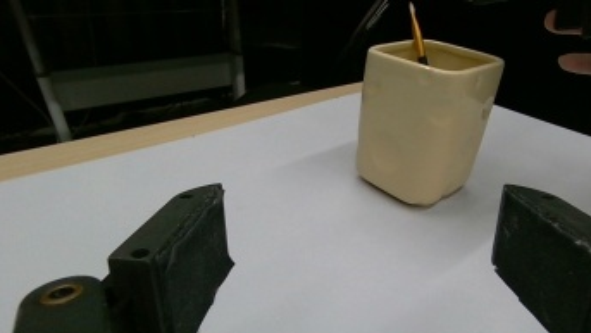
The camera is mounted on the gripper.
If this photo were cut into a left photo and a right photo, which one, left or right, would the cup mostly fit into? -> right
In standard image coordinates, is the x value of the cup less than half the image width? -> no
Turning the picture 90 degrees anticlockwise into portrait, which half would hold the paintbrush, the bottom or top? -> top
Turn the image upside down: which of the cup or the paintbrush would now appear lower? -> the paintbrush
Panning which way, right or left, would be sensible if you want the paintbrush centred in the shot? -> right
